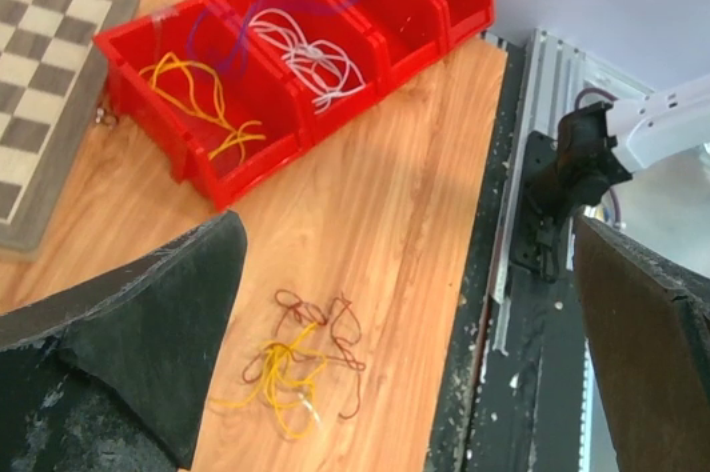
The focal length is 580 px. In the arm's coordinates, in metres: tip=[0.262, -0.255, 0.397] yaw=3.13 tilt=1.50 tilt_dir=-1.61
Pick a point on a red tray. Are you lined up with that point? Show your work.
Red tray: pixel (166, 139)
Spot straight below the gripper: (232, 445)
Offset right in the picture ~ -0.106 m
Offset up in the picture ~ 0.238 m
Picture right, in the arm's axes = (cos(yaw), sin(yaw)) = (cos(3.13), sin(3.13)) = (-1.000, 0.012)
Picture up, in the arm's axes = (-sin(yaw), cos(yaw)) = (-0.012, -1.000)
Move = offset right * picture right + offset up * picture up = -0.106 * (-1.000, 0.012) + 0.238 * (-0.012, -1.000) = (0.103, -0.239) m
New position = tip + move = (0.262, -0.255) + (0.103, -0.239) = (0.365, -0.494) m
Distance to move = sqrt(0.103**2 + (-0.239)**2) = 0.260 m
Lined up (within 0.02 m)? 0.260 >= 0.02, so no
